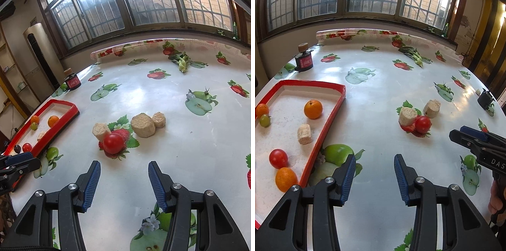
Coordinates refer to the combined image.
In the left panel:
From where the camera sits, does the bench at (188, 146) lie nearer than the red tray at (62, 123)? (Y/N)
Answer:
Y
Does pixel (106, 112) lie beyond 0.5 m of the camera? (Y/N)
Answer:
N
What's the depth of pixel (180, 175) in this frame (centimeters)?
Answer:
Roughly 13.7 cm from the viewpoint.
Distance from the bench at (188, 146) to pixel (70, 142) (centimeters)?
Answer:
Roughly 22.8 cm.
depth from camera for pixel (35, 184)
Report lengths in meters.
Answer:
Somewhere near 0.179 m.
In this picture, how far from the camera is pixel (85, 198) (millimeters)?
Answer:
The camera is 66 mm from pixel (85, 198).
